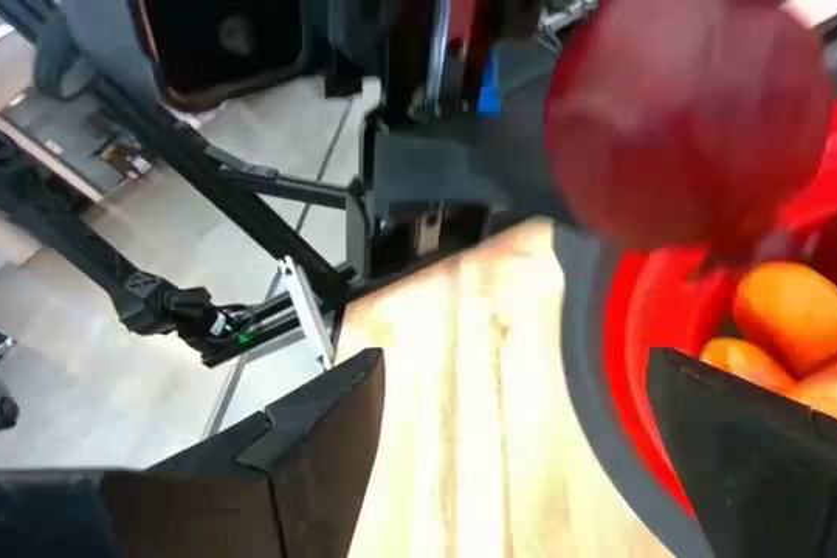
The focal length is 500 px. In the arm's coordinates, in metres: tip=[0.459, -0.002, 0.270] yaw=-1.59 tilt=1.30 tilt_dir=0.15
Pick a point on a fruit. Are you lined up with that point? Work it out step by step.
Fruit: at (795, 316)
Spot straight below the gripper: (597, 469)
Error right in the image: about 0.070 m
Error up in the image: about 0.053 m
Image right, in the arm's axes = (cos(yaw), sin(yaw)) = (cos(-1.59), sin(-1.59)) = (-0.019, -1.000)
Image up, in the arm's axes = (-sin(yaw), cos(yaw)) = (1.000, -0.019)
Move = error right * image right + error up * image up = 0.070 * (-0.019, -1.000) + 0.053 * (1.000, -0.019) = (0.052, -0.071) m
Target = tip + move = (0.459, -0.002) + (0.052, -0.071) = (0.511, -0.073) m
Length of the move = sqrt(0.052^2 + (-0.071)^2) = 0.088 m
Lined up (within 0.02 m)? 0.088 >= 0.02, so no
